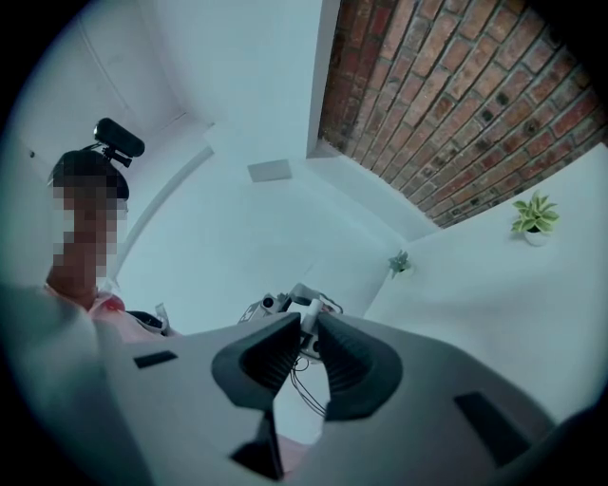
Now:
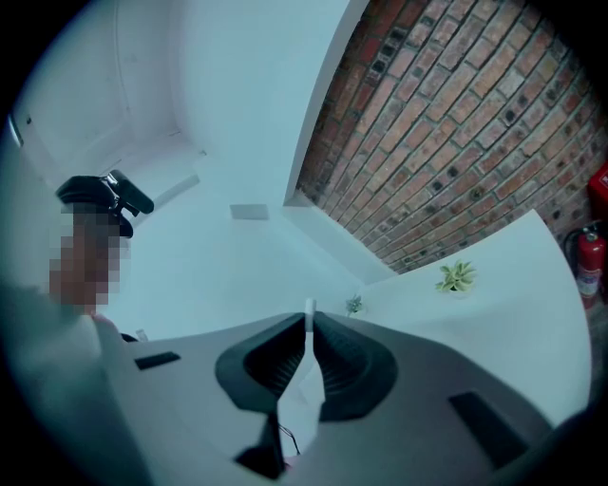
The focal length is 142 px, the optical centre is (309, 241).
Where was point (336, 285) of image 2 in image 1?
[374, 244]
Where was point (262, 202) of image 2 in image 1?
[283, 157]
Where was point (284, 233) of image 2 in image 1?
[311, 191]
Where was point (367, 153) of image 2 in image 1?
[398, 80]
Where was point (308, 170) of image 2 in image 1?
[330, 113]
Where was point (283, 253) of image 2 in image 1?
[312, 212]
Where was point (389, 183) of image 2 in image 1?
[430, 114]
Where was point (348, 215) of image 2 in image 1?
[383, 160]
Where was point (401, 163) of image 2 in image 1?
[441, 89]
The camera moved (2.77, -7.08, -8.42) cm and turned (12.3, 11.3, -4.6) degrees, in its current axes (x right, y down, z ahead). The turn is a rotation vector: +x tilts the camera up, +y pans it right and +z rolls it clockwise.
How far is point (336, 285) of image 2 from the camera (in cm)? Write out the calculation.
Match in image 1: (374, 244)
Lens distortion: small
With the camera's turn undone = (374, 244) rotated by (-12.3, -11.3, 4.6) degrees = (342, 278)
Parallax in y = 278 - 285 = -7 px, too small to triangulate
Estimated depth ≈ 84.5 cm
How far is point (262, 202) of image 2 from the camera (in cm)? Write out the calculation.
Match in image 1: (283, 157)
Lens distortion: too large to triangulate
Estimated depth ≈ 78.8 cm
